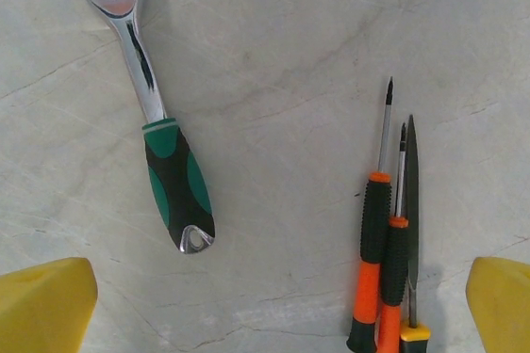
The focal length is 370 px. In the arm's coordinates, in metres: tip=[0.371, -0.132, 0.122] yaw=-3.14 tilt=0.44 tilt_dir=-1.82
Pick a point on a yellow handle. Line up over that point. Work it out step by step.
Yellow handle: pixel (415, 333)
Spot straight below the gripper: (257, 200)
Gap right in the picture ≈ 0.083 m
Gap up in the picture ≈ -0.073 m
Picture right, in the arm's axes = (cos(yaw), sin(yaw)) = (cos(-3.14), sin(-3.14)) = (-1.000, -0.002)
Picture up, in the arm's axes = (-sin(yaw), cos(yaw)) = (0.002, -1.000)
Move = gap right · picture right + gap up · picture up = 0.083 · (-1.000, -0.002) + (-0.073) · (0.002, -1.000) = (-0.083, 0.073) m
New position = tip + move = (0.371, -0.132) + (-0.083, 0.073) = (0.288, -0.059) m
Length of the move = √((-0.083)² + 0.073²) = 0.111 m
Lined up to begin with (within 0.02 m)? 0.111 ≥ 0.02, so no
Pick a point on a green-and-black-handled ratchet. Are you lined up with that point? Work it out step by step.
Green-and-black-handled ratchet: pixel (157, 128)
Spot straight below the gripper: (257, 200)
Gap right in the picture ≈ -0.048 m
Gap up in the picture ≈ 0.038 m
Picture right, in the arm's axes = (cos(yaw), sin(yaw)) = (cos(-3.14), sin(-3.14)) = (-1.000, -0.002)
Picture up, in the arm's axes = (-sin(yaw), cos(yaw)) = (0.002, -1.000)
Move = gap right · picture right + gap up · picture up = -0.048 · (-1.000, -0.002) + 0.038 · (0.002, -1.000) = (0.048, -0.038) m
New position = tip + move = (0.371, -0.132) + (0.048, -0.038) = (0.419, -0.170) m
Length of the move = √(0.048² + (-0.038)²) = 0.061 m
Lined up (within 0.02 m)? 0.061 ≥ 0.02, so no
